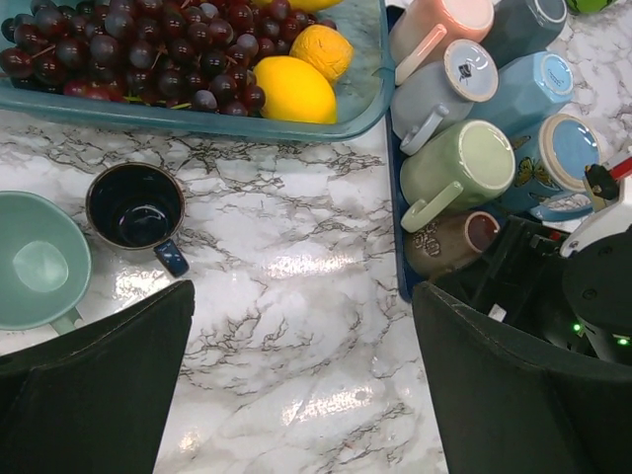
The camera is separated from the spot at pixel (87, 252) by 267 mm.
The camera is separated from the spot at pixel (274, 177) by 391 mm.
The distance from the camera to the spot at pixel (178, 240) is 349 mm.
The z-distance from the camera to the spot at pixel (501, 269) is 281 mm.
